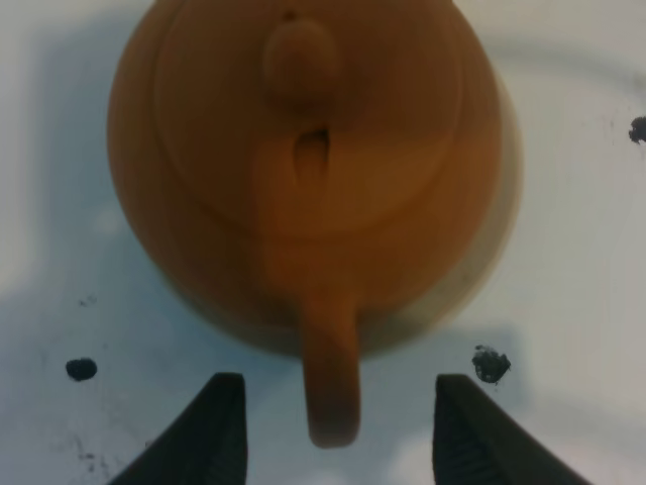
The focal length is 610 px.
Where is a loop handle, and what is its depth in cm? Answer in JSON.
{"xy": [332, 334], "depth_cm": 11.4}
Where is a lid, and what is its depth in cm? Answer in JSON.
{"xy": [304, 112], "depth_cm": 11.0}
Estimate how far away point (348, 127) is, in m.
0.110
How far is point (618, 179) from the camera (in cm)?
17.9
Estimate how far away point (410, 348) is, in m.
0.175
